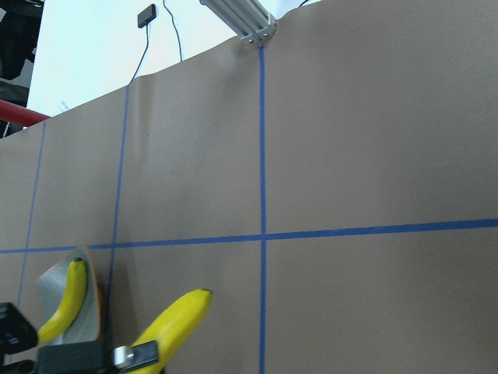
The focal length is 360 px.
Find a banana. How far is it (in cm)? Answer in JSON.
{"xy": [73, 298], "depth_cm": 75.4}
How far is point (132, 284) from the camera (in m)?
0.760
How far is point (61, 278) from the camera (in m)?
0.826
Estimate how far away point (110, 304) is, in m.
0.790
